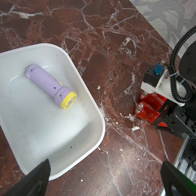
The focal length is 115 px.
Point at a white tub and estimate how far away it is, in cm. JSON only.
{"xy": [31, 124], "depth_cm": 25.9}
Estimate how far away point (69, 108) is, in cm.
29.7
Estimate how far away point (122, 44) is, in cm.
43.0
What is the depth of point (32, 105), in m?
0.272
